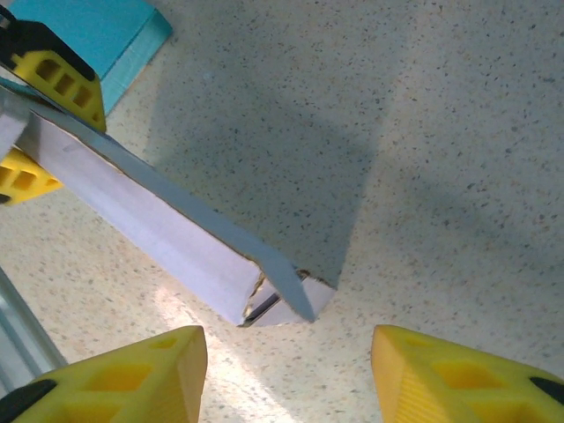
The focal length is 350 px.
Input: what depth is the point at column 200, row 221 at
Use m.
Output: Maybe 0.138 m.
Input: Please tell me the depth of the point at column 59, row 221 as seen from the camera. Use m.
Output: Estimated at 0.344 m.
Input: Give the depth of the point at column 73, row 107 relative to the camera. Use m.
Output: 0.186 m.
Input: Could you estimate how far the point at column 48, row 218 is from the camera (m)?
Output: About 0.349 m from the camera.
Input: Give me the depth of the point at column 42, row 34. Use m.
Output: The camera is 0.157 m from the point at column 42, row 34.
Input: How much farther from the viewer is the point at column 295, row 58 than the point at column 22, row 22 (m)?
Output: 0.162 m.
